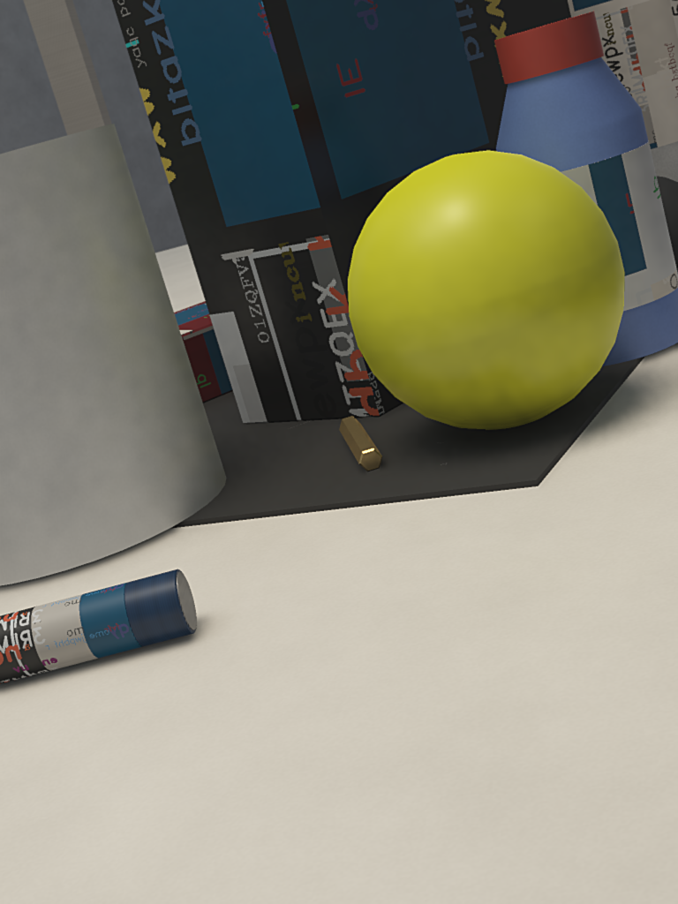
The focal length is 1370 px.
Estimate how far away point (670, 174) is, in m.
0.565
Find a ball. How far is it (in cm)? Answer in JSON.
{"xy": [485, 290], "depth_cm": 33.2}
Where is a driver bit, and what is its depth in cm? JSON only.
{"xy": [360, 444], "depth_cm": 37.7}
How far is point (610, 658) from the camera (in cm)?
22.9
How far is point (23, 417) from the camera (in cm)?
35.2
